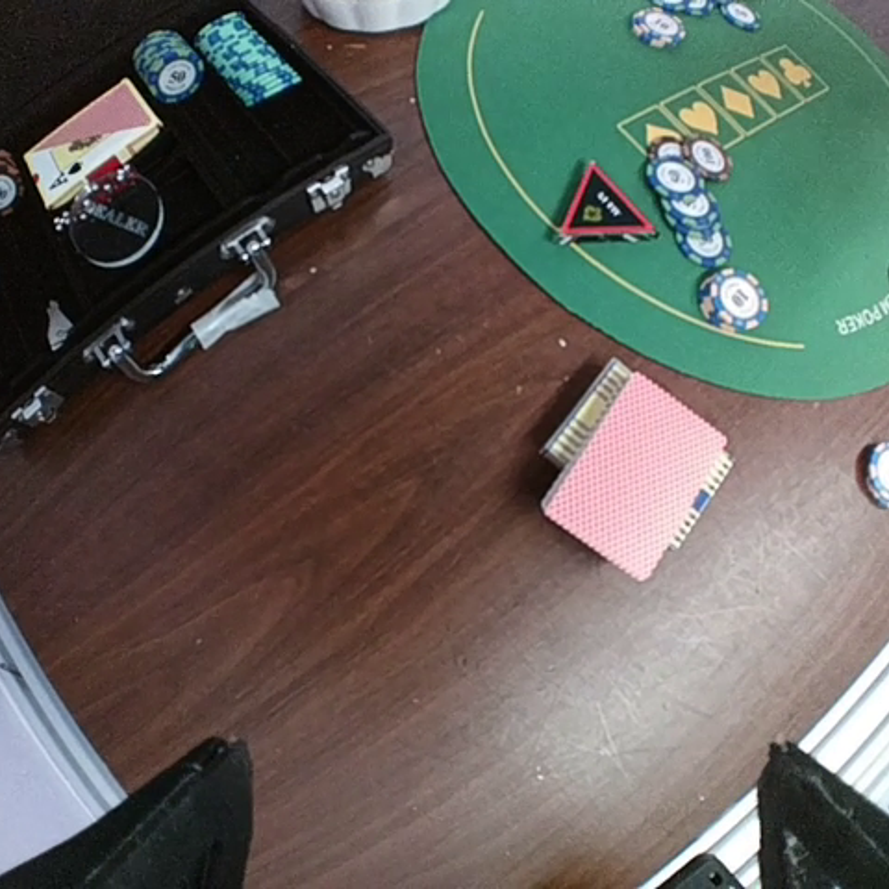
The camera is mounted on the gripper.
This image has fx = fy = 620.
Prompt: Splitting the image down the middle, would the left piece hold more or less of the red triangle than the right piece?
Response: less

Prompt: If someone blew on the red triangle from the side facing away from the middle of the photo, which way would it drift in the image, right or left?
Response: left

